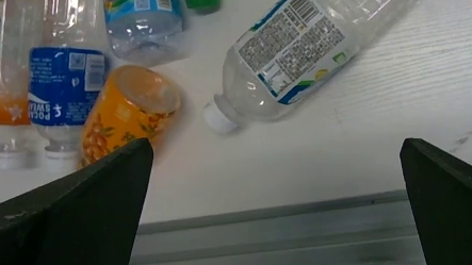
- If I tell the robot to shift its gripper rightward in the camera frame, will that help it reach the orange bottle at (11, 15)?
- no
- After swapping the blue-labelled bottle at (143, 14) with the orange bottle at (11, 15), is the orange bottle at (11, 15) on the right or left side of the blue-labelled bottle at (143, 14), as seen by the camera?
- right
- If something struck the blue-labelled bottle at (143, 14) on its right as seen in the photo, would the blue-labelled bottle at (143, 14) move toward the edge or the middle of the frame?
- the edge
